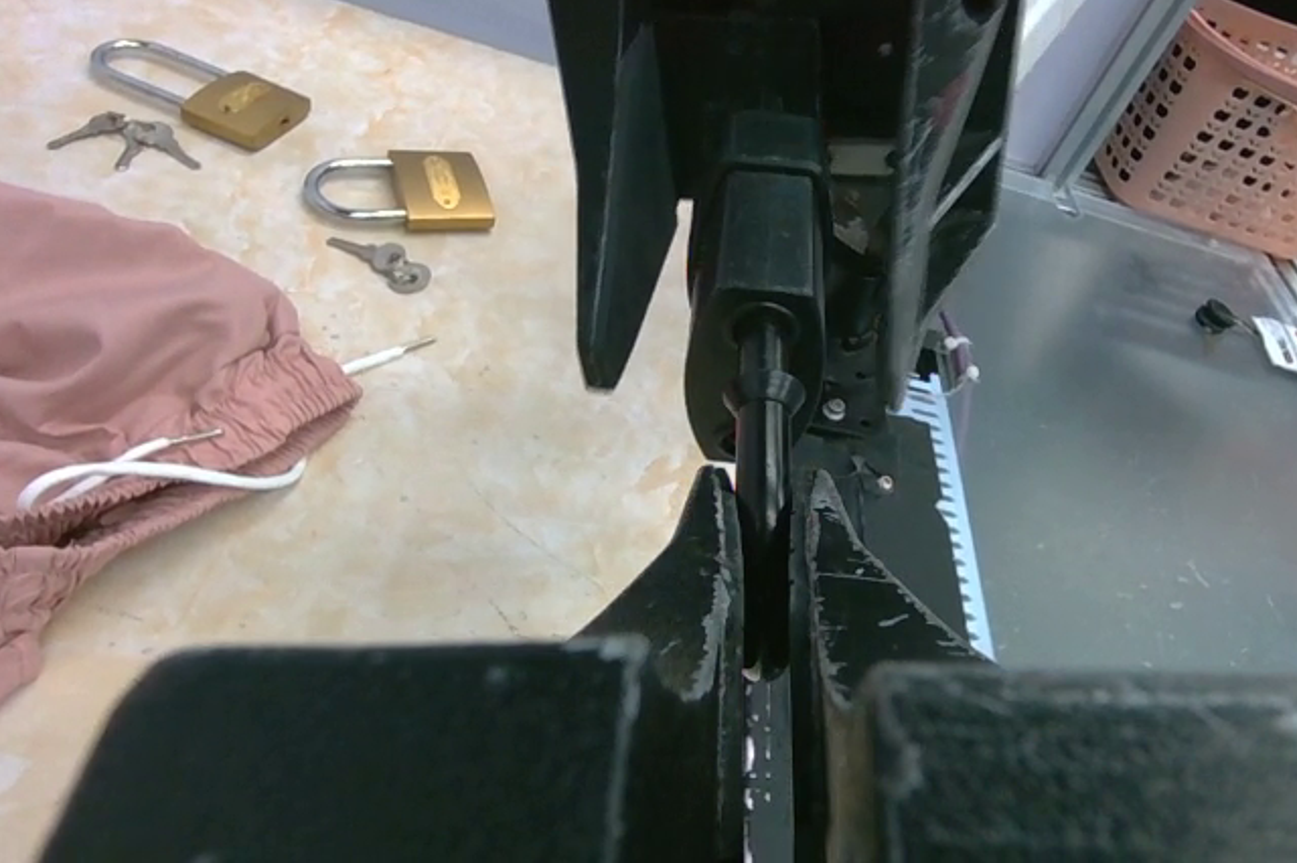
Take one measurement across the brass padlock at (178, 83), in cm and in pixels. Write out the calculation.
Real size ≈ 12.6 cm
Endpoints: (95, 50), (291, 128)
Size in pixels = √((291 − 95)² + (128 − 50)²) = 211 px
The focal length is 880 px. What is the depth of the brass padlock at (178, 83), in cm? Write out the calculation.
Depth = focal length × real size / size in pixels = 880 × 12.6 / 211 = 52.5 cm
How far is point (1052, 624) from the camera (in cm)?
46.3
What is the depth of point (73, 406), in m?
0.34
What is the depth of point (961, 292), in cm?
65.5
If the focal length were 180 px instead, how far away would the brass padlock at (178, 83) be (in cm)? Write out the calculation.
Depth = focal length × real size / size in pixels = 180 × 12.6 / 211 = 10.7 cm
